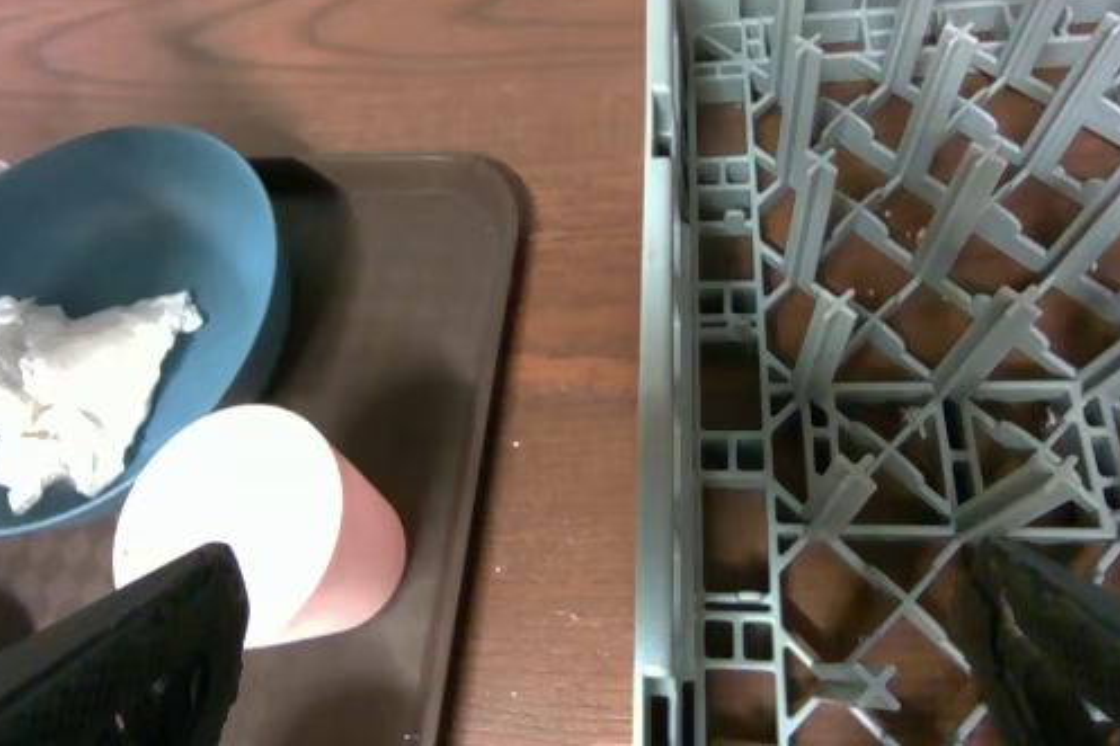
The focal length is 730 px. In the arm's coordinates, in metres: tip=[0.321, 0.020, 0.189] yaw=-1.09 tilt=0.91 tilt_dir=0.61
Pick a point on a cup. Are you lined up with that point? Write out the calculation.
Cup: pixel (249, 485)
Where the gripper would land if lowered vertically: (653, 653)
Offset right in the image ≈ -0.128 m
Offset up in the image ≈ 0.050 m
Image right, in the arm's axes = (cos(yaw), sin(yaw)) = (cos(-1.09), sin(-1.09)) = (0.462, -0.887)
Image up, in the arm's axes = (-sin(yaw), cos(yaw)) = (0.887, 0.462)
Move = offset right * image right + offset up * image up = -0.128 * (0.462, -0.887) + 0.050 * (0.887, 0.462) = (-0.015, 0.137) m
Target = tip + move = (0.321, 0.020) + (-0.015, 0.137) = (0.306, 0.157) m
Distance to move = sqrt((-0.015)^2 + 0.137^2) = 0.138 m
Lined up (within 0.02 m)? 0.138 >= 0.02, so no
